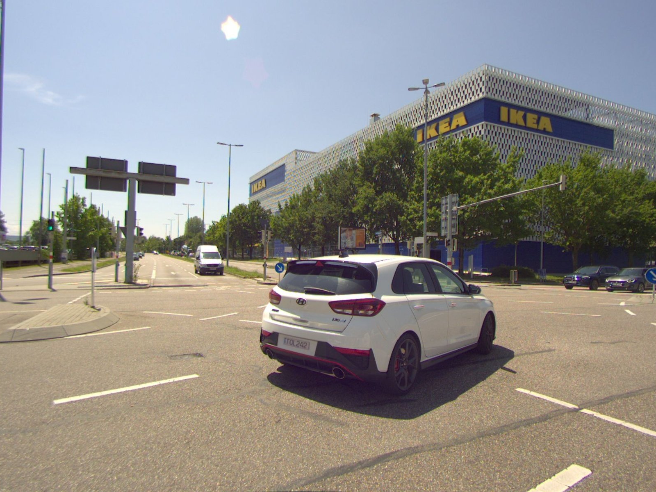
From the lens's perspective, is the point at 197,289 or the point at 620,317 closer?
the point at 620,317

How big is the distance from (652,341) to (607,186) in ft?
138

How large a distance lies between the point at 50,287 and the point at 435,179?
38.4 meters

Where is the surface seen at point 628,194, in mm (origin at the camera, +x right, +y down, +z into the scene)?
(33878, -5545, 47670)

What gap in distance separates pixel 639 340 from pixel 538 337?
183 cm

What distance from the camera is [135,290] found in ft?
51.8

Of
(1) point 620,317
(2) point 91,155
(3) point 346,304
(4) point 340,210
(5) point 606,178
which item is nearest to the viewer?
(3) point 346,304

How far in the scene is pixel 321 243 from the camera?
78.3m

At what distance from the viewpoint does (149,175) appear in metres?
22.6

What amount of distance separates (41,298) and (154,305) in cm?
444

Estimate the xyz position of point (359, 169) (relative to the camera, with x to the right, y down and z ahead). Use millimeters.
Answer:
(4427, -10522, 58299)

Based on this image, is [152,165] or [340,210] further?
[340,210]

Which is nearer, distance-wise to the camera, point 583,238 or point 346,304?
point 346,304

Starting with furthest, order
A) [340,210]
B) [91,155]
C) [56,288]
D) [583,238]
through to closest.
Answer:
1. [340,210]
2. [583,238]
3. [91,155]
4. [56,288]

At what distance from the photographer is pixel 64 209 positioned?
2434 inches

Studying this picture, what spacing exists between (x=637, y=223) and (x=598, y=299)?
3996cm

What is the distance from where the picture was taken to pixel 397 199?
50215 mm

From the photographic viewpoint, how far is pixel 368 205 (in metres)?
54.8

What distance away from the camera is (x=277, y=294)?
385 cm

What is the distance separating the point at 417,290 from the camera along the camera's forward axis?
4.84 metres

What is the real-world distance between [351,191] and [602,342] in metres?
61.7

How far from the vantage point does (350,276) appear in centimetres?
400

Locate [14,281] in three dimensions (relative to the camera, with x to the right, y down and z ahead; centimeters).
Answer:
(-1553, 170, 1913)
